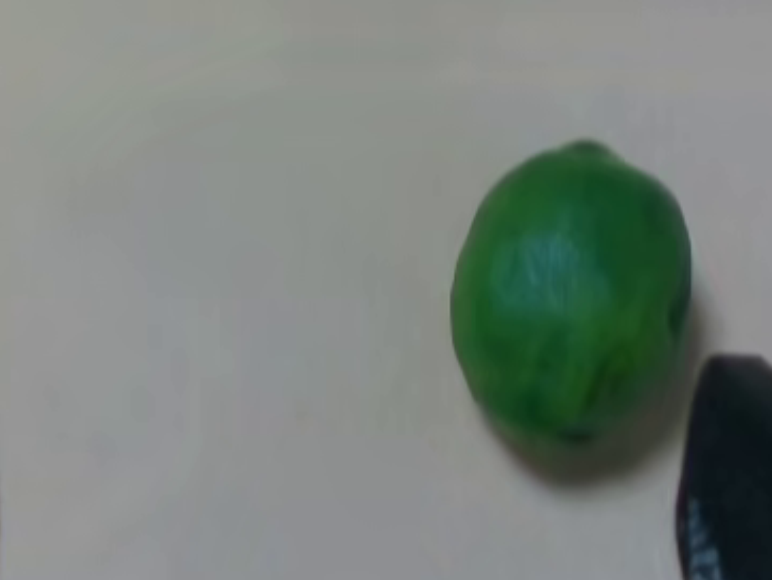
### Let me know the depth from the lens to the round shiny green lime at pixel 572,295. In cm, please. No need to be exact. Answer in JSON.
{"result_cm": 32}

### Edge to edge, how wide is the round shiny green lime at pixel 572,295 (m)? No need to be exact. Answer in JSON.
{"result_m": 0.06}

